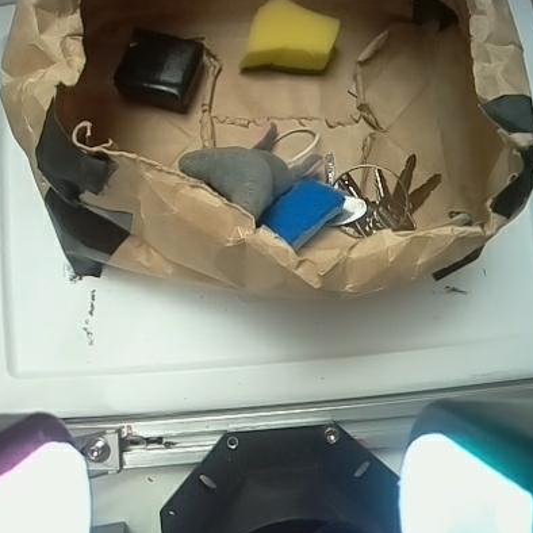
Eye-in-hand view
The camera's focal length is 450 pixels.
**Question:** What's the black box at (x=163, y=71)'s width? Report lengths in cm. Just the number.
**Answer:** 5.0

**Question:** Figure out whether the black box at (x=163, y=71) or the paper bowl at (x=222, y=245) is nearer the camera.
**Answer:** paper bowl

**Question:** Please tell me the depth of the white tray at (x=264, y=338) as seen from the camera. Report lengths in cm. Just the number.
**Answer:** 28.9

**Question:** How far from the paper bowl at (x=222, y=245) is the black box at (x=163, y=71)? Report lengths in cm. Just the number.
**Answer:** 16.6

